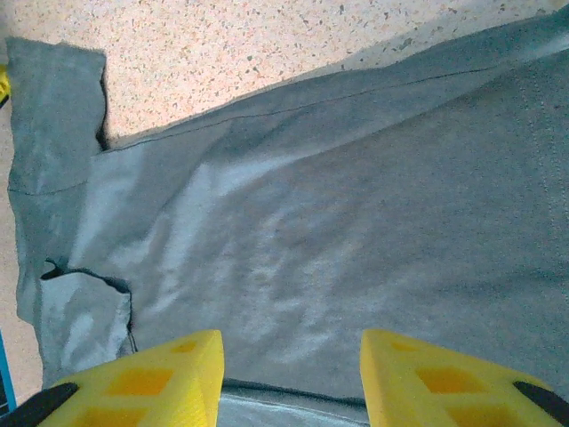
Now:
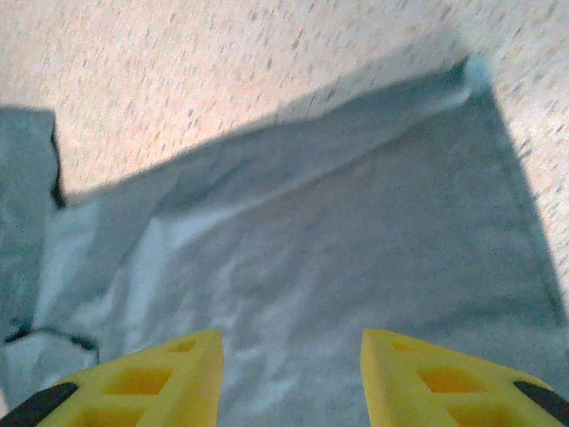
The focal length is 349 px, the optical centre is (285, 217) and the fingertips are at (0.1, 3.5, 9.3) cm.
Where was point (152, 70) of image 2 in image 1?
[211, 12]
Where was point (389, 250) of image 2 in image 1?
[451, 208]
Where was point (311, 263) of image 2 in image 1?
[364, 218]
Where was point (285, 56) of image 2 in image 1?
[360, 1]
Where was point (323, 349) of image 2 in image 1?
[365, 304]
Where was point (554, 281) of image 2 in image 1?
out of view
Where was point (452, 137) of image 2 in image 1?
[539, 91]
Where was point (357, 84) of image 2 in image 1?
[438, 32]
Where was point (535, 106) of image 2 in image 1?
out of view
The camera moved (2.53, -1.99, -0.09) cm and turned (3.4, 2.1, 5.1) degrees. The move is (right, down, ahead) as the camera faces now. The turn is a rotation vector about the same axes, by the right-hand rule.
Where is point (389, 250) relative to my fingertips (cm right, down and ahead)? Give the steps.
Same point in image 1: (451, 208)
Lens distortion: small
Without the rotation = (451, 208) rotated by (-3.4, -2.1, -5.1) degrees = (435, 215)
Shift in x = 435 − 389 = 46 px
Pixels from centre = 435 − 285 = 150 px
Depth = (focal length × move right − pixels from centre × move ahead) ÷ shift = (349 × 2.53 − 150 × (-0.09)) ÷ 46 = (882.97 − (-13.5)) ÷ 46 = 896.47 ÷ 46 = 19.5 cm
Right of the camera = (x − centre x) × depth ÷ focal length = (389 − 285) × 19.5 ÷ 349 = 5.8 cm
Down from the camera = (y − centre y) × depth ÷ focal length = (250 − 217) × 19.5 ÷ 349 = 1.8 cm
From the fingertips = (right, down, depth) − fingertips = (5.8, 1.8, 19.5) − (0.1, 3.5, 9.3) = (5.7, -1.7, 10.2) cm
Would closing now pinch that exact spot? no
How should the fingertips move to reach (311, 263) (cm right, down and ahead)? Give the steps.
Same point in image 1: (364, 218)
Lens distortion: small
Without the rotation = (364, 218) rotated by (-3.4, -2.1, -5.1) degrees = (351, 232)
Shift in x = 351 − 311 = 40 px
Pixels from centre = 351 − 285 = 66 px
Depth = (focal length × move right − pixels from centre × move ahead) ÷ shift = (349 × 2.53 − 66 × (-0.09)) ÷ 40 = (882.97 − (-5.94)) ÷ 40 = 888.91 ÷ 40 = 22.2 cm
Right of the camera = (x − centre x) × depth ÷ focal length = (311 − 285) × 22.2 ÷ 349 = 1.7 cm
Down from the camera = (y − centre y) × depth ÷ focal length = (263 − 217) × 22.2 ÷ 349 = 2.9 cm
From the fingertips = (right, down, depth) − fingertips = (1.7, 2.9, 22.2) − (0.1, 3.5, 9.3) = (1.6, -0.6, 12.9) cm
Would closing now pinch that exact spot? no
